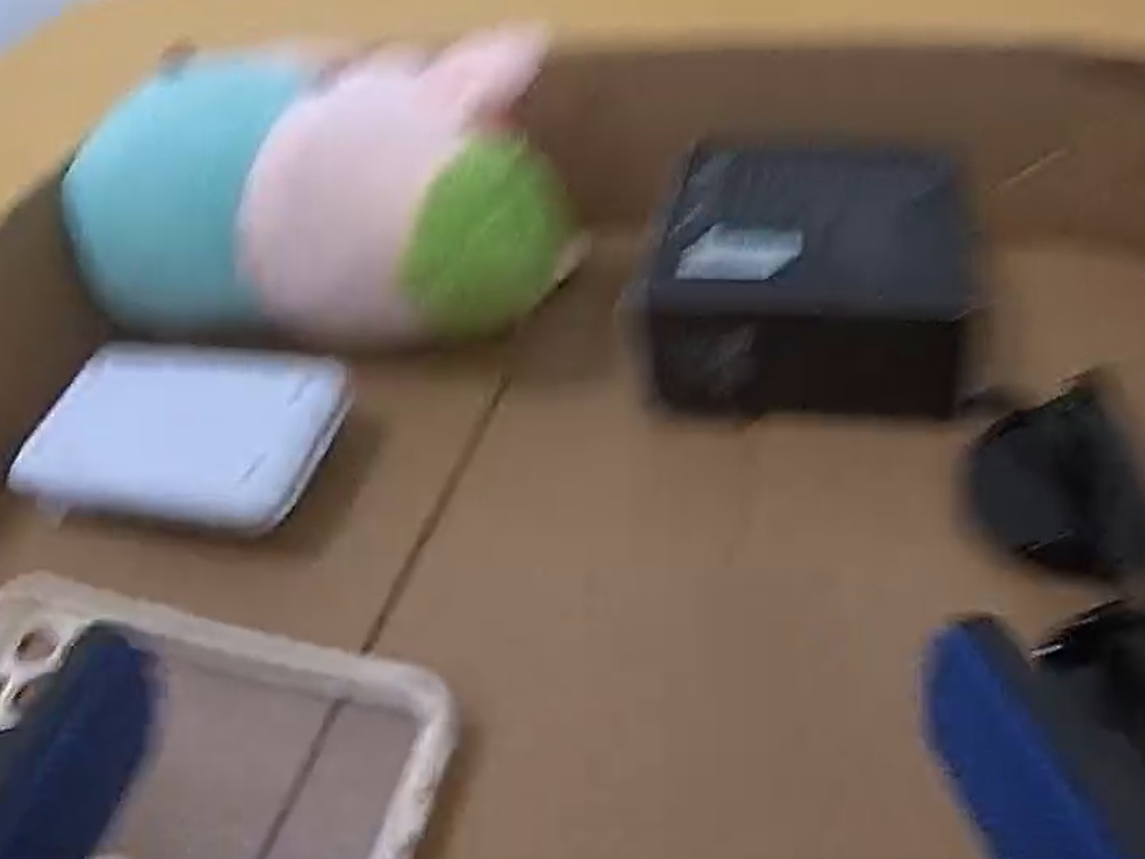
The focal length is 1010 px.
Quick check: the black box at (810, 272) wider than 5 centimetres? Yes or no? Yes.
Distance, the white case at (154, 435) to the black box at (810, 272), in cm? 20.4
